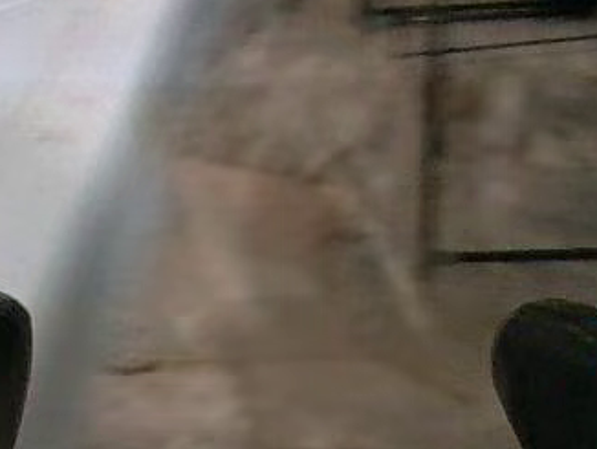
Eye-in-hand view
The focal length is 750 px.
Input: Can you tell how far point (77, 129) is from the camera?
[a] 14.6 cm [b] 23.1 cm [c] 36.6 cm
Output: [b]
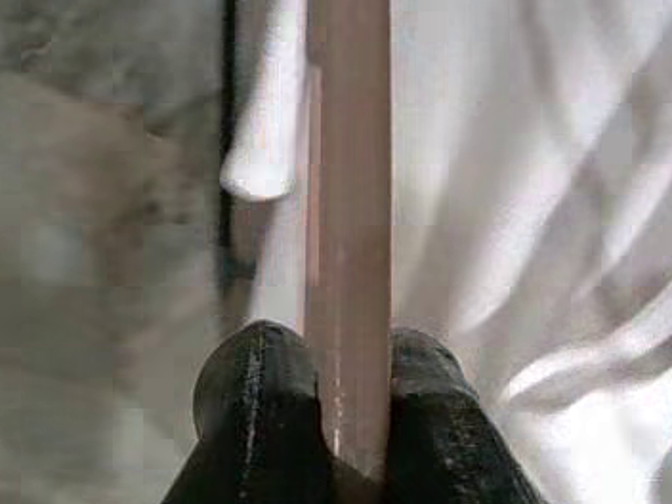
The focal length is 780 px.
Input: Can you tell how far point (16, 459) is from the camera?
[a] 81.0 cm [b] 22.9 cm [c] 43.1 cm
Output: [a]
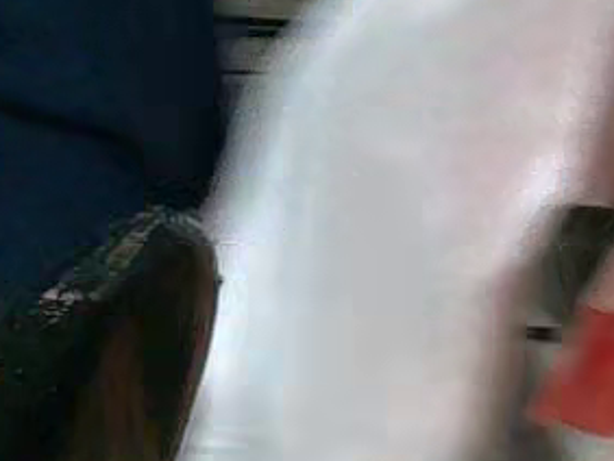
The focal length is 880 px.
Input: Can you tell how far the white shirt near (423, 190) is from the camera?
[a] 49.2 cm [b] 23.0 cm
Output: [a]
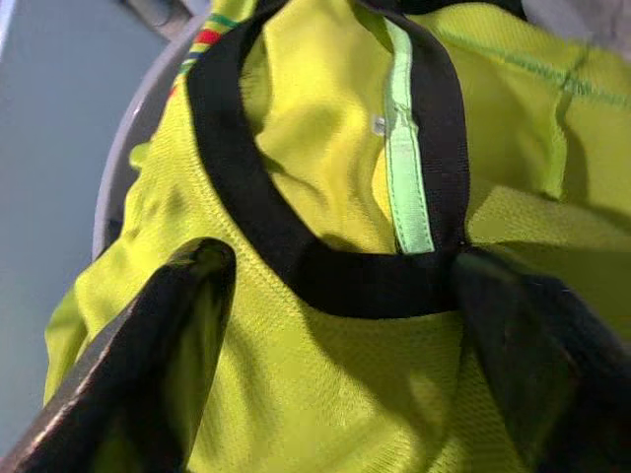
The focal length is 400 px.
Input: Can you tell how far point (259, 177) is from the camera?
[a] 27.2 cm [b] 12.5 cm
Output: [b]
